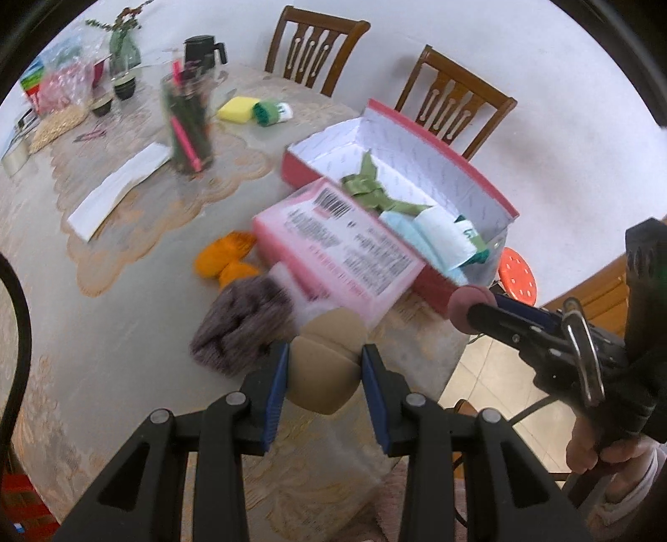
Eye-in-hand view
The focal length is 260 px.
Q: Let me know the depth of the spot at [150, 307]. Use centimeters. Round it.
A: ~20 cm.
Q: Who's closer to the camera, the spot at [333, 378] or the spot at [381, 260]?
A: The spot at [333, 378].
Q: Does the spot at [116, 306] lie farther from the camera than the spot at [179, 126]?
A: Nope.
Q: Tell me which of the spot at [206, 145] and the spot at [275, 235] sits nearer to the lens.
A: The spot at [275, 235].
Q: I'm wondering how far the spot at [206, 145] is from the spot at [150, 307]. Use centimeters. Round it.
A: ~21 cm.
